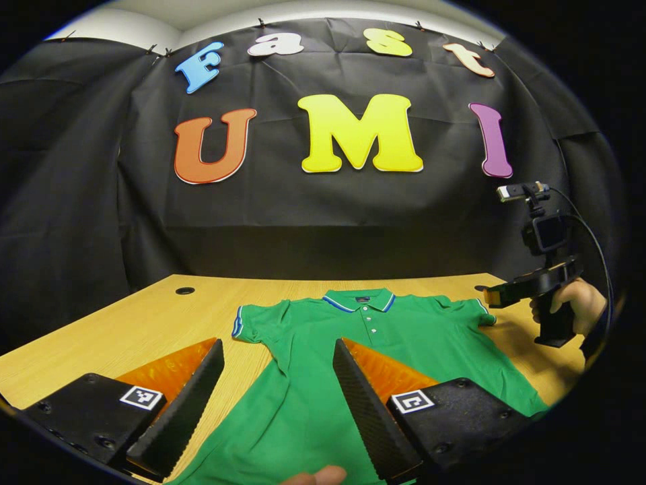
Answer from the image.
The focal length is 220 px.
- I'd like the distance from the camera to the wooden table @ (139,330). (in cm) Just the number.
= 24.1
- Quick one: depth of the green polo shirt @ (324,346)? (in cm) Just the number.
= 27.7
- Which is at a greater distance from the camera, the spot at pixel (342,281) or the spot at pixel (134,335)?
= spot at pixel (342,281)
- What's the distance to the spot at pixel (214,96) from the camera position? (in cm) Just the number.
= 49.3
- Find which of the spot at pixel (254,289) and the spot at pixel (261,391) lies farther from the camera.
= spot at pixel (254,289)
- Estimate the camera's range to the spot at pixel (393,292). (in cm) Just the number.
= 49.0
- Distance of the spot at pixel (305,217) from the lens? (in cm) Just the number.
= 55.4
